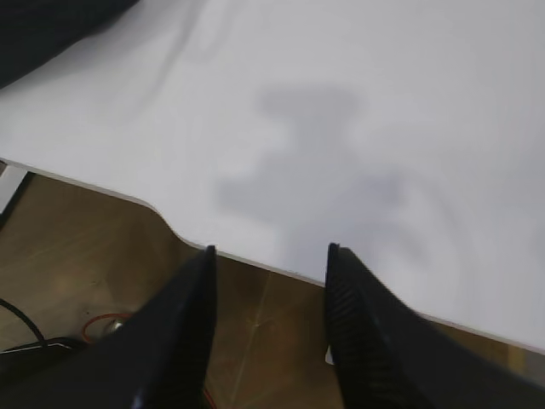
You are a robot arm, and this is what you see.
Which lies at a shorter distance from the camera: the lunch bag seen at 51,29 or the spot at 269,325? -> The lunch bag seen at 51,29
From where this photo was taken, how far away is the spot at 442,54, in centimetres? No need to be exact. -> Roughly 47 centimetres
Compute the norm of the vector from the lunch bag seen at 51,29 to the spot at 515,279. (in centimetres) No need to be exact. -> Roughly 49 centimetres
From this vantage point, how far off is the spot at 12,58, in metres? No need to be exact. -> Roughly 0.40 metres
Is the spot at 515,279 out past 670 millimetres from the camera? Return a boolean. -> False
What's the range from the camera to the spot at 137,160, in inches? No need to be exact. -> Roughly 16 inches
